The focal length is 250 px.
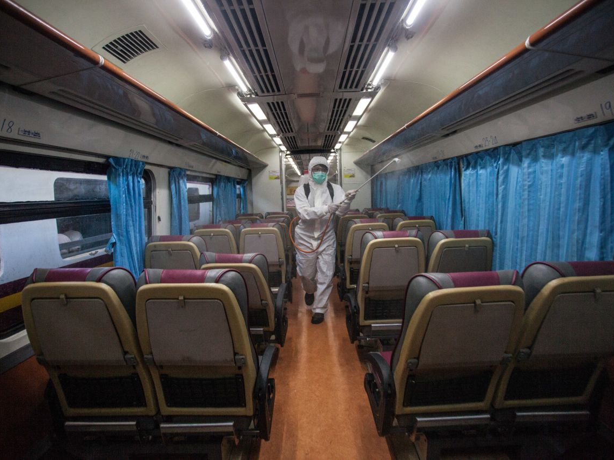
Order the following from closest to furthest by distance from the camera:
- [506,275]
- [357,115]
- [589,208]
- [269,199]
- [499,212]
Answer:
[506,275] < [589,208] < [499,212] < [357,115] < [269,199]

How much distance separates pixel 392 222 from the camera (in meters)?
5.53

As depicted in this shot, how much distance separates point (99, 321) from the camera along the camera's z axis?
135cm

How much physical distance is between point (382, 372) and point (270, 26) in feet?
8.99

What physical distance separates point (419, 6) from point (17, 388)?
490 centimetres

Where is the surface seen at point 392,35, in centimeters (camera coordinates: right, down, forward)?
(82, -186, 235)

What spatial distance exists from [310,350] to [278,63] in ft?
11.1

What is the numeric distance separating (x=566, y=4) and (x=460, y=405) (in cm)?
332

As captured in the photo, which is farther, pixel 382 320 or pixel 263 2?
pixel 382 320

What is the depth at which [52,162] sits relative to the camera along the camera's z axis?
2.74 m

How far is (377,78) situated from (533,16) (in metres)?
1.72

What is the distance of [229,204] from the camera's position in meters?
8.33

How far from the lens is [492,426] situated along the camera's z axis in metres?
1.53

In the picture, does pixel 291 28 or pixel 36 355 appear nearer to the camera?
pixel 36 355

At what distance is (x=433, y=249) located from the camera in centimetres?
264

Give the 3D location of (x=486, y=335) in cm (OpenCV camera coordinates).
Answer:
(95, 56, 129)

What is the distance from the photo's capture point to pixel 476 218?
13.9ft

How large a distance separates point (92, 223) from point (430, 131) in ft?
19.7

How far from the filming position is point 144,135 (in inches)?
148

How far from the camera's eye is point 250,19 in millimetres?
2042

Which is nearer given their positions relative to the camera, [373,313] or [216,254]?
[216,254]

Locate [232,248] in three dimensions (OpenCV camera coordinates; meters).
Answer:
(-1.16, 0.29, 3.87)

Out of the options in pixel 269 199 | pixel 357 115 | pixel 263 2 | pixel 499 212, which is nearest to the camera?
pixel 263 2
